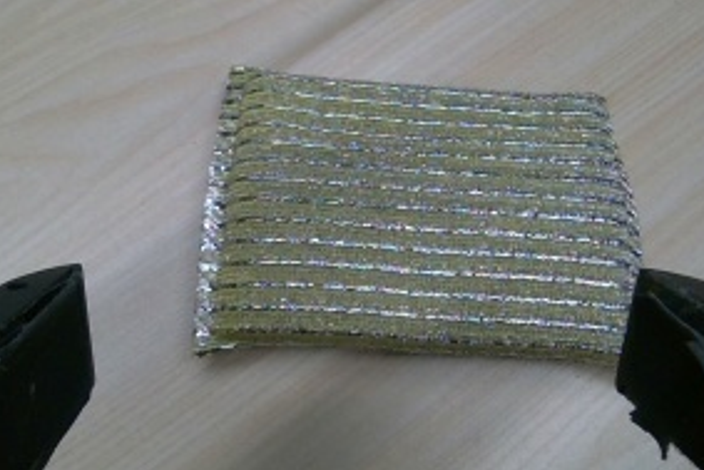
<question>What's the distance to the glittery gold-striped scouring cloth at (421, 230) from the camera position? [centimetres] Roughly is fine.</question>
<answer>Roughly 15 cm.</answer>
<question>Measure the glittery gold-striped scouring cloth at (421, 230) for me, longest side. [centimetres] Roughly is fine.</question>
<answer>I'd say 13 cm.</answer>
